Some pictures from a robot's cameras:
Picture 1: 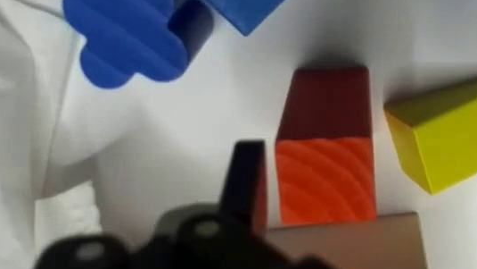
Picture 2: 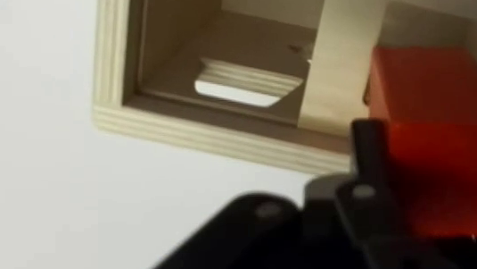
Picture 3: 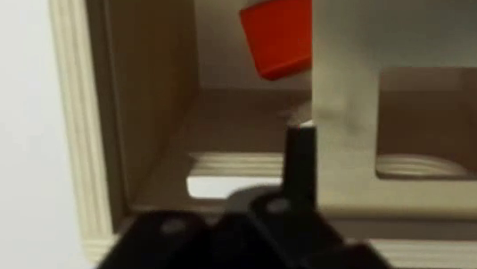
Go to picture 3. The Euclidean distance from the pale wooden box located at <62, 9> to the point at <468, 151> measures 12.7 cm.
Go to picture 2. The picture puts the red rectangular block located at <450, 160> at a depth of 14.6 cm.
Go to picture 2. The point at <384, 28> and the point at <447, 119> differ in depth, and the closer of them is the point at <447, 119>.
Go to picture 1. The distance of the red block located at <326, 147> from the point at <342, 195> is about 1.7 cm.
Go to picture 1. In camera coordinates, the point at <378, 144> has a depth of 25.1 cm.
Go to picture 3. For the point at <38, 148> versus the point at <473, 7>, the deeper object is the point at <38, 148>.
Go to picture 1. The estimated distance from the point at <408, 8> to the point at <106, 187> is 14.1 cm.
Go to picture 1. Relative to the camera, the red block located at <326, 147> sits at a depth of 19.1 cm.
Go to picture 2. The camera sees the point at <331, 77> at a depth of 21.0 cm.
